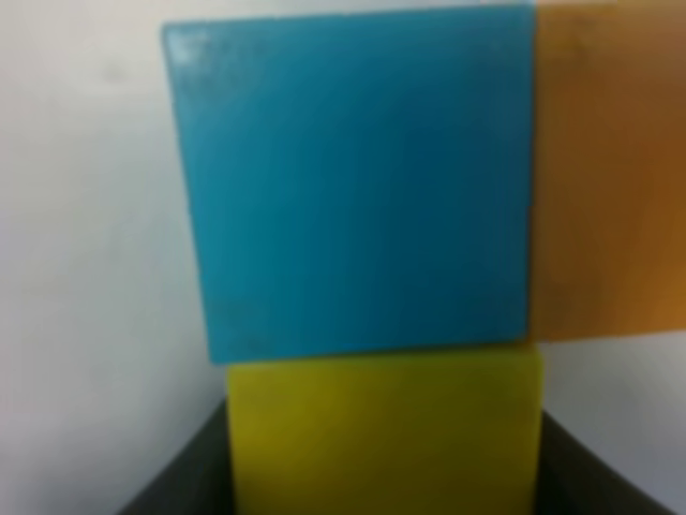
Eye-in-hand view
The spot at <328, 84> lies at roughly 8.3 centimetres from the camera.
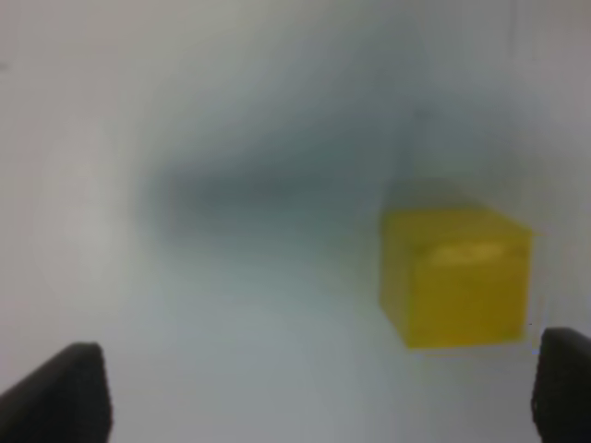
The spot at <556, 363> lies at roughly 11.0 centimetres from the camera.
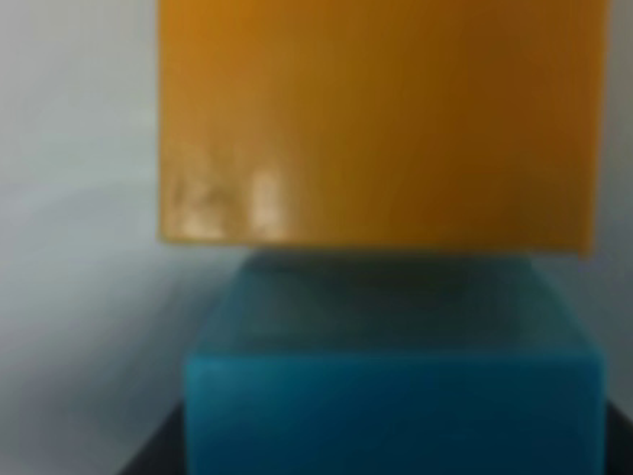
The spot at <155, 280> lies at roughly 14.2 centimetres from the camera.
